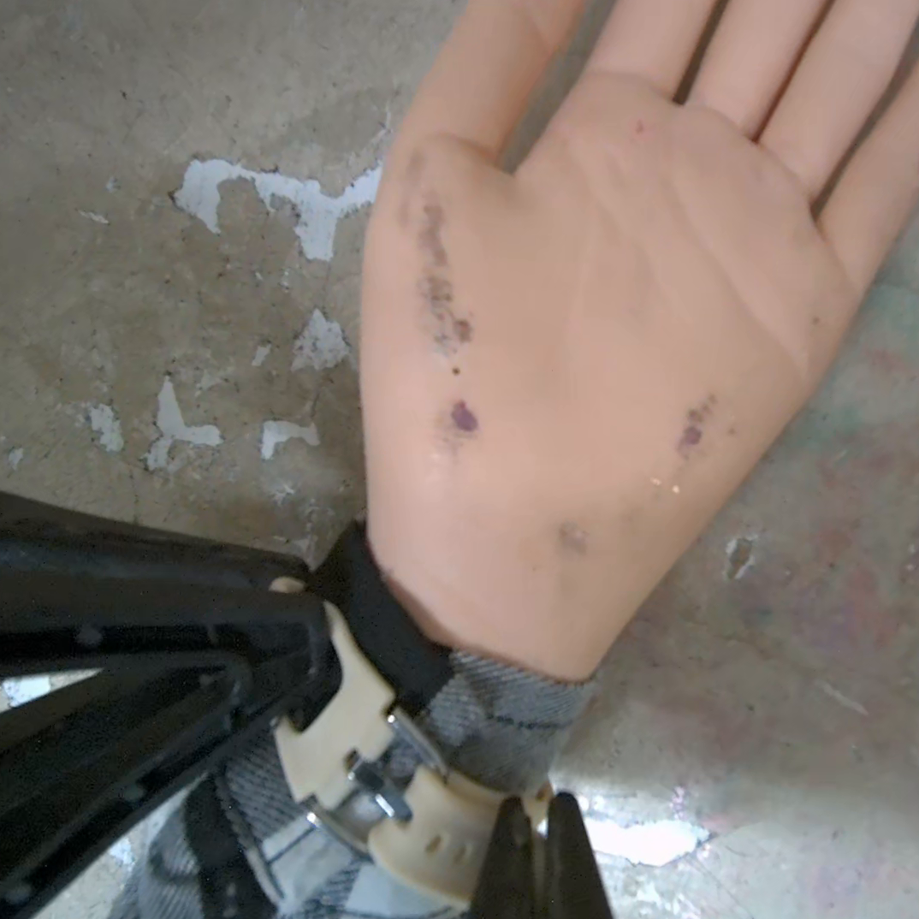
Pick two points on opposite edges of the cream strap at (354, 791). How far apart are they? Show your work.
True size ≈ 2.3 cm
Opposite edges: (318, 825), (421, 731)
Size in pixels = √((421 − 318)² + (825 − 731)²) = 139 px
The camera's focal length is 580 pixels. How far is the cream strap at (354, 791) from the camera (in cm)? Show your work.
Depth = focal length × true size / size in pixels = 580 × 2.3 / 139 = 9.6 cm
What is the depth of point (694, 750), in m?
0.133
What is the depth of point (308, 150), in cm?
14.4
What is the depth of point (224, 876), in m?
0.095
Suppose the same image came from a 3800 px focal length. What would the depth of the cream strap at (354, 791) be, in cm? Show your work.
Depth = focal length × true size / size in pixels = 3800 × 2.3 / 139 = 62.9 cm
